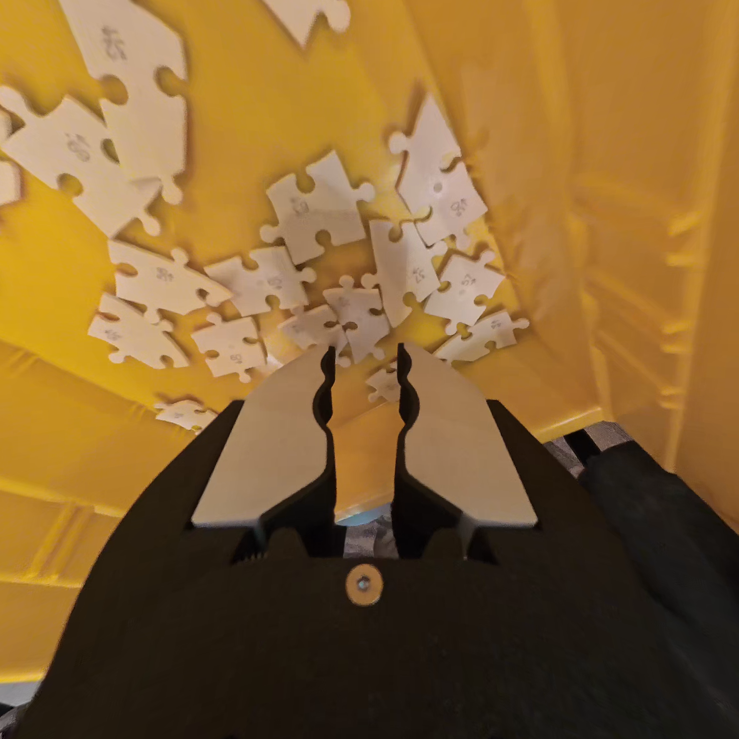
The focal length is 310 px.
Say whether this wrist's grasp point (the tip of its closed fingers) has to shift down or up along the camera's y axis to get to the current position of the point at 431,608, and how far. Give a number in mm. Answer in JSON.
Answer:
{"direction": "down", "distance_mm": 45}

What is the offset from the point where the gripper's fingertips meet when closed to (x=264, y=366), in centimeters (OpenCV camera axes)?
(-4.9, 0.9, 0.6)

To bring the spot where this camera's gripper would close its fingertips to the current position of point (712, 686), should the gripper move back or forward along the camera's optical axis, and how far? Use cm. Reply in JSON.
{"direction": "forward", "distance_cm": 2.8}

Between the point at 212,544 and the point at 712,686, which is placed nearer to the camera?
the point at 212,544

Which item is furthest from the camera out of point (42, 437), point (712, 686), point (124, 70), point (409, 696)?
point (712, 686)

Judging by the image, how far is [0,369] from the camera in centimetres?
12.2

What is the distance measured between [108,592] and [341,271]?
4.21 inches

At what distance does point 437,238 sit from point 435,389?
57 mm

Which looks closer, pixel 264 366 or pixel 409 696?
pixel 409 696

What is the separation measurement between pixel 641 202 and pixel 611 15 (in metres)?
0.024

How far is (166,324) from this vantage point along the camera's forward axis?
0.124m

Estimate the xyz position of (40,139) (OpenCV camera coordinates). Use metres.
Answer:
(-0.087, -0.061, 0.082)

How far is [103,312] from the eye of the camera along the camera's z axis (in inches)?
4.62

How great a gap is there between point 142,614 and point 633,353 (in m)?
0.116

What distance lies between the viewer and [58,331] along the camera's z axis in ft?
0.408

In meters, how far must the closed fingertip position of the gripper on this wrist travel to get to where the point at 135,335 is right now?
0.096

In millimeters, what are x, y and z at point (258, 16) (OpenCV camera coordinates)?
(-26, -84, 74)

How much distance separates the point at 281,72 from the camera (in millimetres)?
81

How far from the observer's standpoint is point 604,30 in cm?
3.9

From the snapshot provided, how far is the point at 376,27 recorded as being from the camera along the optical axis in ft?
0.253

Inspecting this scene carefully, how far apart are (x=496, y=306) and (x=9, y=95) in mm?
164

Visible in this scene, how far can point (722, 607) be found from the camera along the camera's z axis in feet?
0.607

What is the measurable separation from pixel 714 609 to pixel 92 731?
301 millimetres

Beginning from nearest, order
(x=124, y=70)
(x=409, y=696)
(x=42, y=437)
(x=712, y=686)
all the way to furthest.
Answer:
1. (x=409, y=696)
2. (x=124, y=70)
3. (x=42, y=437)
4. (x=712, y=686)

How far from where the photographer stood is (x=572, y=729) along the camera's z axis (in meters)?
0.037

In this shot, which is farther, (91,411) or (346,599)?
(91,411)

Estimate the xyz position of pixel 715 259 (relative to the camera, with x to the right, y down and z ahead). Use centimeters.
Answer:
(4.9, -1.6, 4.4)
